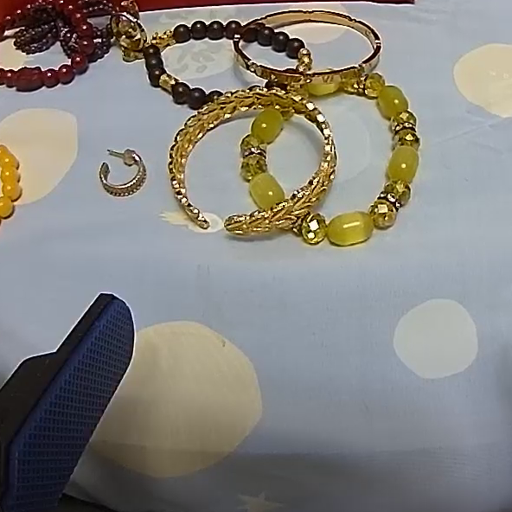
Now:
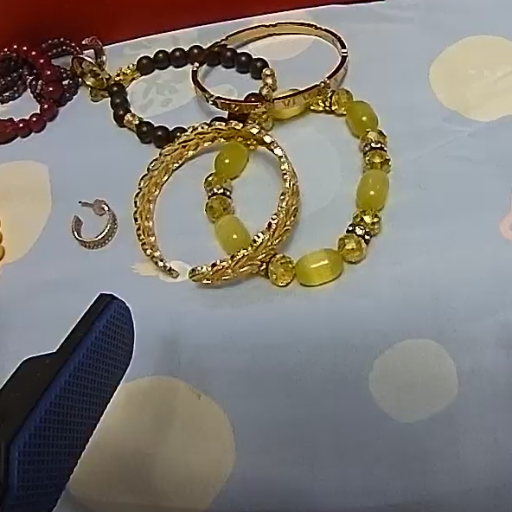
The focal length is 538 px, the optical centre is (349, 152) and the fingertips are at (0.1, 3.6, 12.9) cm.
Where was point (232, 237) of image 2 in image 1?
[267, 193]
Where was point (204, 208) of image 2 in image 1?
[239, 166]
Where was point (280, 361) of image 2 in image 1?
[309, 313]
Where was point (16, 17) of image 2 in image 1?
out of view
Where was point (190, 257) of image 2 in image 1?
[222, 210]
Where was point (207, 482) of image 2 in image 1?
[232, 427]
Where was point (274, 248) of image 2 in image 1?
[309, 206]
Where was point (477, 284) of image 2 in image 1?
[497, 256]
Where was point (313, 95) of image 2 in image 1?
[348, 76]
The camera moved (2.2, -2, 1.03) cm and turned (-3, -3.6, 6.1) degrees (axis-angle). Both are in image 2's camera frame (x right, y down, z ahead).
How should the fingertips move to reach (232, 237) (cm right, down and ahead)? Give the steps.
Match in image 1: (267, 193)
Lens distortion: small
Without the rotation = (267, 193) rotated by (3, 3.6, -6.1) degrees = (305, 171)
Shift in x = 305 − 232 = 73 px
Pixels from centre = 305 − 349 = -44 px
Depth = (focal length × move right − pixels from centre × move ahead) / shift = (538 × 2.2 − (-44) × 1.03) / 73 = (1183.6 − (-45.32)) / 73 = 1228.92 / 73 = 16.8 cm
Right of the camera ≈ -3.8 cm
Down from the camera ≈ 2.7 cm
Offset = (right, down, depth) − fingertips = (-3.8, 2.7, 16.8) − (0.1, 3.6, 12.9) = (-3.9, -0.9, 3.9) cm
Is that point where the fingertips would close? no
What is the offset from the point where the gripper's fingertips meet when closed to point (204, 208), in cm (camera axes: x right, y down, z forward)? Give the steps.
Match in image 1: (239, 166)
Lens distortion: small
Without the rotation = (239, 166) rotated by (3, 3.6, -6.1) degrees = (274, 148)
Shift in x = 274 − 204 = 70 px
Pixels from centre = 274 − 349 = -75 px
Depth = (focal length × move right − pixels from centre × move ahead) / shift = (538 × 2.2 − (-75) × 1.03) / 70 = (1183.6 − (-77.25)) / 70 = 1260.85 / 70 = 18.0 cm
Right of the camera ≈ -5.0 cm
Down from the camera ≈ 1.9 cm
Offset = (right, down, depth) − fingertips = (-5.0, 1.9, 18.0) − (0.1, 3.6, 12.9) = (-5.1, -1.7, 5.1) cm
Is that point where the fingertips would close? no
